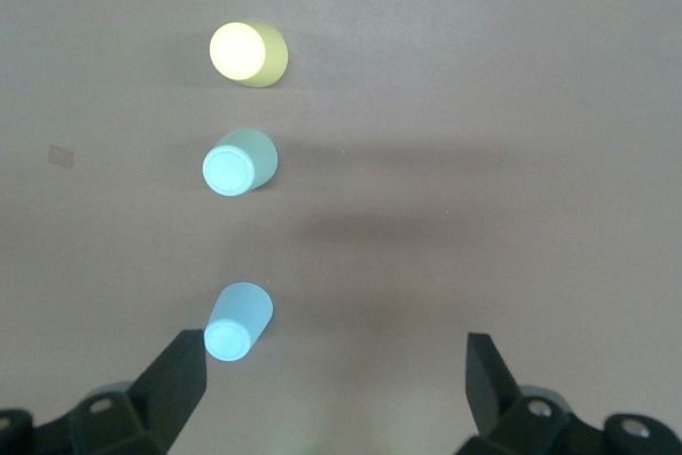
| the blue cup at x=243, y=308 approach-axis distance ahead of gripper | 37 cm |
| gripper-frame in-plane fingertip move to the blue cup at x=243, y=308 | left: 14 cm, then down: 14 cm |
